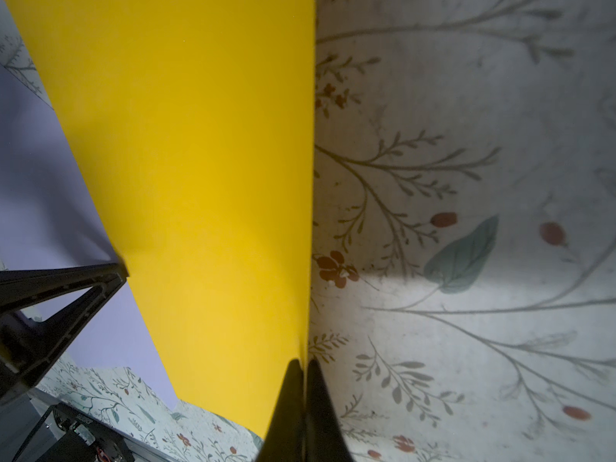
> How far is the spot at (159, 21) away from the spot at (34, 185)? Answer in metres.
I get 0.198 m.
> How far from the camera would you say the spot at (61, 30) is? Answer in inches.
4.9 in.
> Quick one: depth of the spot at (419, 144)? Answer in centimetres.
9.0 cm from the camera.
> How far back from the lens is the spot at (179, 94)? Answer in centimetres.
It's about 10.7 cm away.
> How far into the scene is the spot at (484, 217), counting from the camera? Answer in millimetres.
Close to 90 mm.
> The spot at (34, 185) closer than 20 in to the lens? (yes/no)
yes
